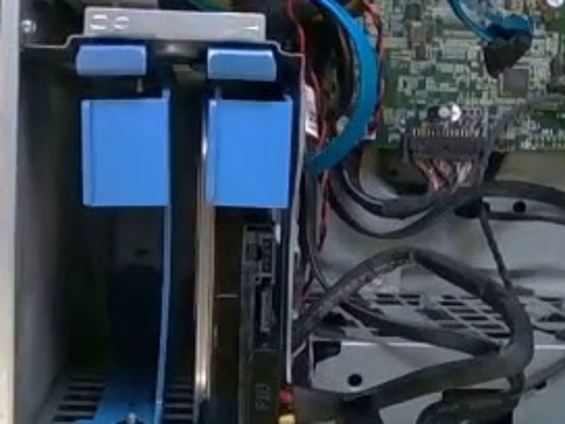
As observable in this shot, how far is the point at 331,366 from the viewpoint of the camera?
268 millimetres

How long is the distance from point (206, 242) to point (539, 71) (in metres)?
0.20

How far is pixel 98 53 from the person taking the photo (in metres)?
0.19

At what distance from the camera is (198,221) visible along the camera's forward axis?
8.36 inches

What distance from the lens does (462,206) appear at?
1.149 feet

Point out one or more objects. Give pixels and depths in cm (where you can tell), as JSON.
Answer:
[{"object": "dark disk", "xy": [225, 296], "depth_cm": 20.9}, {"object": "black wire connector", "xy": [275, 414]}]

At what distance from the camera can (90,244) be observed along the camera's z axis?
1.086ft

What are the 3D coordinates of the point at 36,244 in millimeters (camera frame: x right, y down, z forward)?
(-68, 9, 224)

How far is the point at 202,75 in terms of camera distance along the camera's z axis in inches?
8.23

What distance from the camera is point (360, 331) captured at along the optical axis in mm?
281

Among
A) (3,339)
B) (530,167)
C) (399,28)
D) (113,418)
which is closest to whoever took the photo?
(3,339)

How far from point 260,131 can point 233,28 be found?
0.03 metres

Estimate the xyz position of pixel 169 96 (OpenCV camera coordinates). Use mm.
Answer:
(-28, -29, 203)

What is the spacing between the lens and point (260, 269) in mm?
209

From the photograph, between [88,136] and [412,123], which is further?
[412,123]

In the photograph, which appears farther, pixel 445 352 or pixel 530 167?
pixel 530 167

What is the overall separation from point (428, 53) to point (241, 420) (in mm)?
193

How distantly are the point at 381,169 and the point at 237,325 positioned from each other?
0.16 metres
